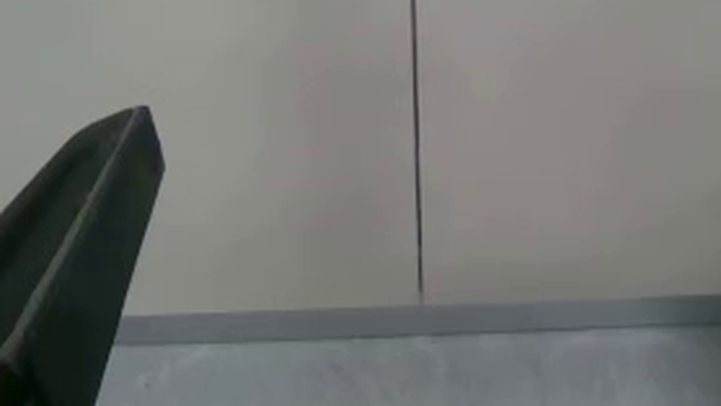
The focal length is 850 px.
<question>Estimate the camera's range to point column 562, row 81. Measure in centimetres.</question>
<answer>64.6 cm from the camera.</answer>
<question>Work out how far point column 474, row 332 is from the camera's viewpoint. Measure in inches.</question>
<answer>Depth: 35.9 in.</answer>
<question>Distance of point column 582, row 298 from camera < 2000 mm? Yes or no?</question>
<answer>Yes.</answer>
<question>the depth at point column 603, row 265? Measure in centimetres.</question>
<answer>About 78.8 cm.</answer>
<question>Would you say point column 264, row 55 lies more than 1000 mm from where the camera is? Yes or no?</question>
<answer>No.</answer>
